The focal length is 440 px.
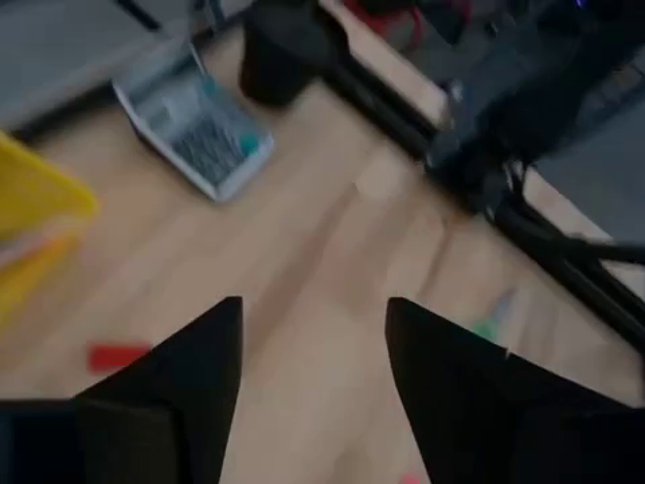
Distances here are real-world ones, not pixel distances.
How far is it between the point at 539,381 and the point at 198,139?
420 millimetres

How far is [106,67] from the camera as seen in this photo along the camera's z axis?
0.43 m

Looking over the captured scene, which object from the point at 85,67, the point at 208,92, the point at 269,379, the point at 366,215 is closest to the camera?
the point at 269,379

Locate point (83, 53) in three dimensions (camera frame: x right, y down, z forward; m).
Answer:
(-0.837, -0.664, 1.451)

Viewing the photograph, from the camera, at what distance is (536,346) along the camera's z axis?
1.849ft

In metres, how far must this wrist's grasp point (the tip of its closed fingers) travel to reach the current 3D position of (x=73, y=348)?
0.29

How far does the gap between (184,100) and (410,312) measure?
0.41m

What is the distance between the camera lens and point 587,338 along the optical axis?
0.62 metres

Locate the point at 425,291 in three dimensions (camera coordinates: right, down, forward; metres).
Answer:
(0.117, 0.057, 0.517)

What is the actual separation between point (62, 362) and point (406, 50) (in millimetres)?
2415

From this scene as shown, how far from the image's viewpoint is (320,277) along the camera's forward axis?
45.5 centimetres

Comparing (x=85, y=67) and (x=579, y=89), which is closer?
(x=579, y=89)

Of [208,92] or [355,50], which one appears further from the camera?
[355,50]

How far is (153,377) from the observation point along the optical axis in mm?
63

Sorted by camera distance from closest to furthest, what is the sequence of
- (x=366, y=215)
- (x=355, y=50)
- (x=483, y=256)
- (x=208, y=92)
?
(x=208, y=92) → (x=366, y=215) → (x=483, y=256) → (x=355, y=50)

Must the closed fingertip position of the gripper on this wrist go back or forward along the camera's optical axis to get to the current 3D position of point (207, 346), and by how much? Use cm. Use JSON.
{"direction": "back", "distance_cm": 3.5}

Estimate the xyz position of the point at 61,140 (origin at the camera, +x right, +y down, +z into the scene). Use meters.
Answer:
(-0.245, -0.095, 0.385)

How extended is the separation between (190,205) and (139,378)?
14.86 inches

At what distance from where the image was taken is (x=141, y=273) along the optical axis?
1.203ft

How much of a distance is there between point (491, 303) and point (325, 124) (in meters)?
0.31

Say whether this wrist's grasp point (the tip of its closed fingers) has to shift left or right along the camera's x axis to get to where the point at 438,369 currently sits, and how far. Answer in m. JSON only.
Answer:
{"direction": "right", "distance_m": 0.021}

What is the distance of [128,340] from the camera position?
337mm

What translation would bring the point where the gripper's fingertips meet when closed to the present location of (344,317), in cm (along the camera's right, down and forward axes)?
(2.2, 5.7, 33.7)

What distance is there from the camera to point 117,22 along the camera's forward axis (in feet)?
5.23

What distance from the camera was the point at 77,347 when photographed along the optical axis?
31.6 centimetres

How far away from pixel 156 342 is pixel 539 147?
467mm
